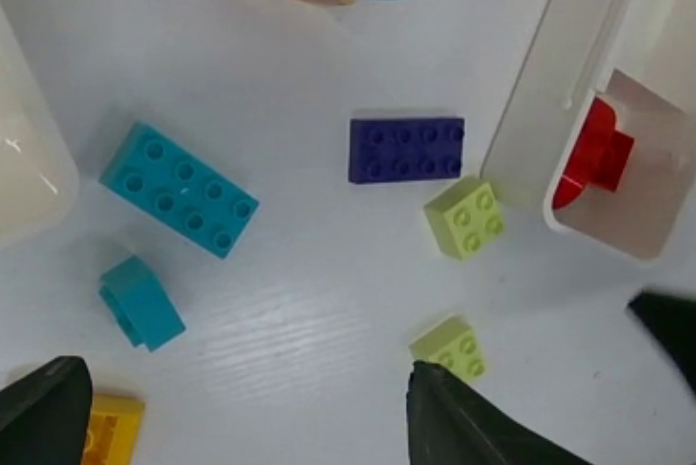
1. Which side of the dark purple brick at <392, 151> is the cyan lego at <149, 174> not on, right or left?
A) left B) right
B
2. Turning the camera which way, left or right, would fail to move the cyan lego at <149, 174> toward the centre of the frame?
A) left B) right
B
